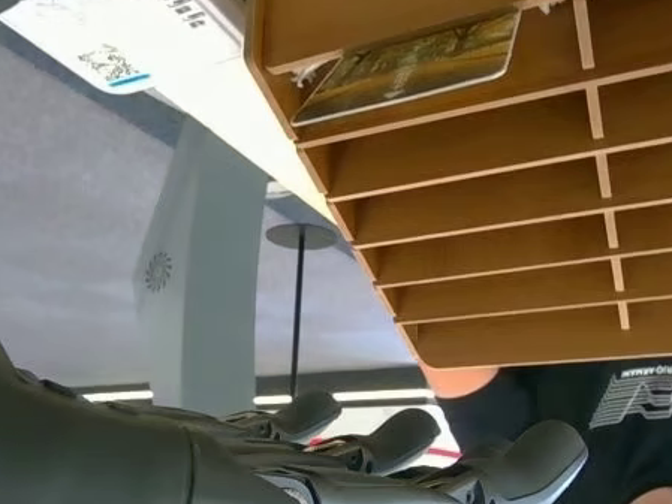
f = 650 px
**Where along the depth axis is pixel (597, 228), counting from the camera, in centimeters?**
24.3 centimeters

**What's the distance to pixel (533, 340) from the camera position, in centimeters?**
28.8 centimeters

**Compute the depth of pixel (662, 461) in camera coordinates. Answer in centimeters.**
84.0 centimeters

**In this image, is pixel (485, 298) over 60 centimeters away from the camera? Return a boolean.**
false

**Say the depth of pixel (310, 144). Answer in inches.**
8.9 inches

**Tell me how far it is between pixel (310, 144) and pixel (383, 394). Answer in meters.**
6.238 meters

